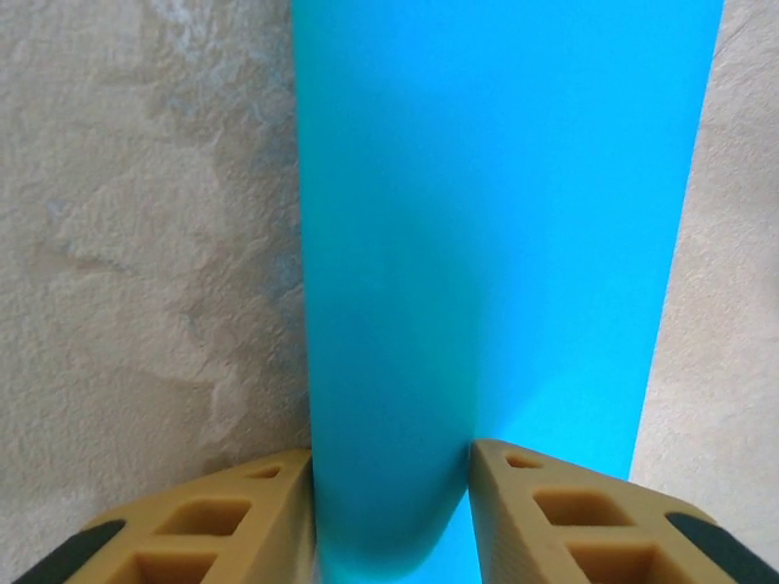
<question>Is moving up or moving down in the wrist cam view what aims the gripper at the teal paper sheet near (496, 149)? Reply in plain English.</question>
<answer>In my own camera frame, to point at the teal paper sheet I have to go up.</answer>
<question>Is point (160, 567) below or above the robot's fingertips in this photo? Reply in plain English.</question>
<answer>In the photo, point (160, 567) is below the robot's fingertips.</answer>
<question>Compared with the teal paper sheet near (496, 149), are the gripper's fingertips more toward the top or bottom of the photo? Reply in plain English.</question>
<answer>The gripper's fingertips are closer to the bottom edge than the teal paper sheet near (496, 149).</answer>
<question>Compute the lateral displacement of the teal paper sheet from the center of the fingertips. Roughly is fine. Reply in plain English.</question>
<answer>Measured sideways from the fingers, the position of the teal paper sheet is 18 millimeters right.</answer>
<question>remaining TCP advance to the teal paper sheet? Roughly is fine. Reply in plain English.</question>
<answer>Along where the gripper points, the separation between its tips and the teal paper sheet is 13 millimeters.</answer>
